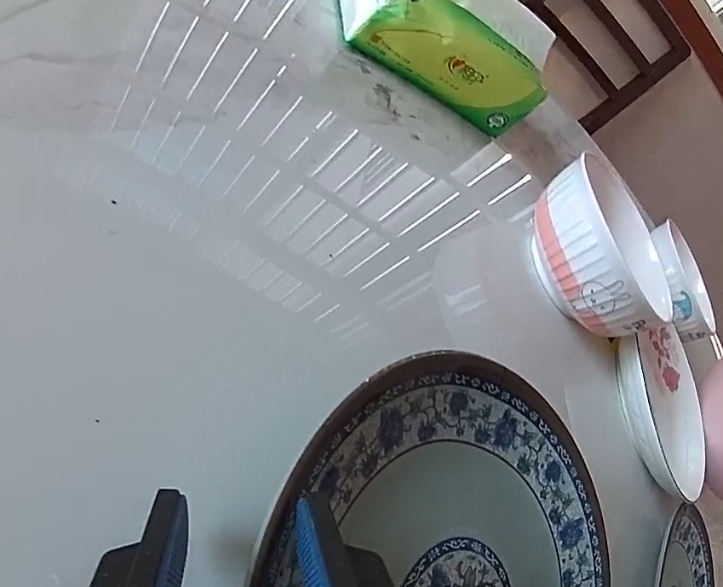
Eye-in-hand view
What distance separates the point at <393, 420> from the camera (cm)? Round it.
17 cm
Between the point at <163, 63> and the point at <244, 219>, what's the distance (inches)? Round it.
3 in
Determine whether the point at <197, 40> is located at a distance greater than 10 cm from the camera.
yes
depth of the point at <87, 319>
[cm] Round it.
13 cm
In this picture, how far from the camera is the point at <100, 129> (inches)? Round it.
6 in
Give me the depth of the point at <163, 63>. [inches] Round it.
8 in
